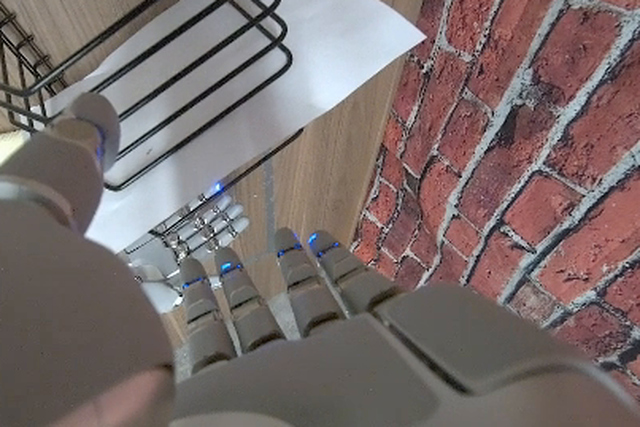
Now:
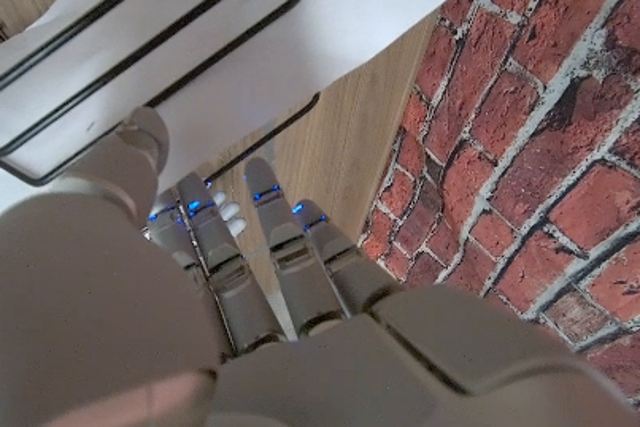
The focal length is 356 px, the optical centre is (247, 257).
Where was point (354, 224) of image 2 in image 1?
[346, 233]
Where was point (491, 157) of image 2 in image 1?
[456, 170]
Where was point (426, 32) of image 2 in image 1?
[397, 68]
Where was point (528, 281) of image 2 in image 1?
[494, 276]
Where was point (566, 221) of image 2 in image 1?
[517, 222]
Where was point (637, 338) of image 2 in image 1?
[577, 318]
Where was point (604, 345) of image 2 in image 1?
[556, 327]
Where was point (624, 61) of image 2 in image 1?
[547, 93]
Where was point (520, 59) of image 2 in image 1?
[473, 90]
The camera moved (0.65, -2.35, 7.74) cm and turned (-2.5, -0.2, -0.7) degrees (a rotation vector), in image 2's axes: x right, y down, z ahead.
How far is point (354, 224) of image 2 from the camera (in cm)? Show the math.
In image 1: (346, 233)
Lens distortion: small
With the camera's turn undone = (346, 233) rotated by (2.5, 0.2, 0.7) degrees = (348, 219)
Disparity in x = 348 - 354 = -6 px, too small to triangulate
Estimated depth ≈ 81.4 cm
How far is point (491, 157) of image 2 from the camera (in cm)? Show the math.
In image 1: (456, 170)
Lens distortion: small, but non-square pixels can throw off triangulation
Estimated depth ≈ 47.4 cm
